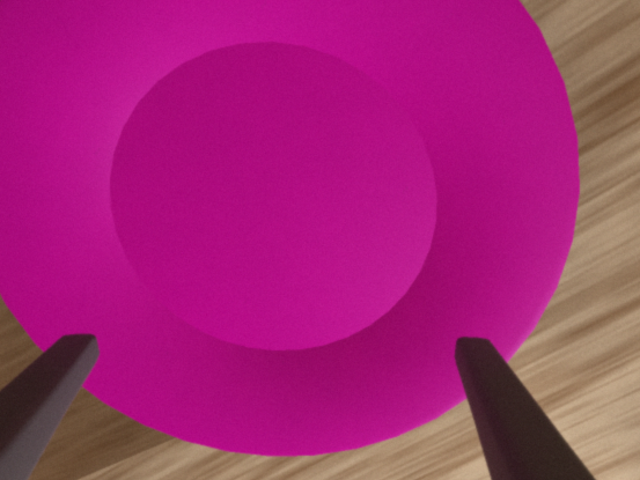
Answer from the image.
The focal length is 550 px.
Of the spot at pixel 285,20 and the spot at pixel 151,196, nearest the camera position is the spot at pixel 285,20.
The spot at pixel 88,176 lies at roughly 7.1 inches from the camera.
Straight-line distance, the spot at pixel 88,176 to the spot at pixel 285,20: 3.2 inches.
